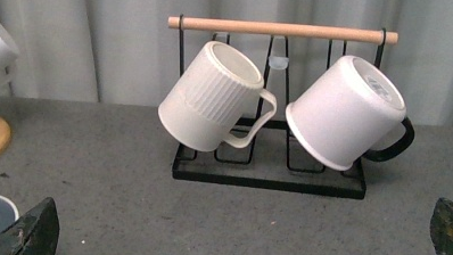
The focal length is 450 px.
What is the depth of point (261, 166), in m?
0.56
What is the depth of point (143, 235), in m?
0.47
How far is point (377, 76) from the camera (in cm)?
46.7
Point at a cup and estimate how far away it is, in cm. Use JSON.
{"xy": [222, 82], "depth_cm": 45.3}
